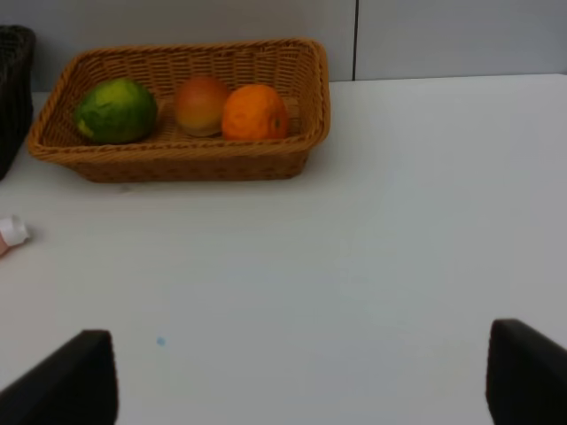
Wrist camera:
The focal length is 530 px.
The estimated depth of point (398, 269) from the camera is 0.48 meters.
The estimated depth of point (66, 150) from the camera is 0.52 meters.
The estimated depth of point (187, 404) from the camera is 0.40 meters.
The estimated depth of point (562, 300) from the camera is 0.45 meters.
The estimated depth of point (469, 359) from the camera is 0.42 meters.
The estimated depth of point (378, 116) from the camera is 0.65 meters.
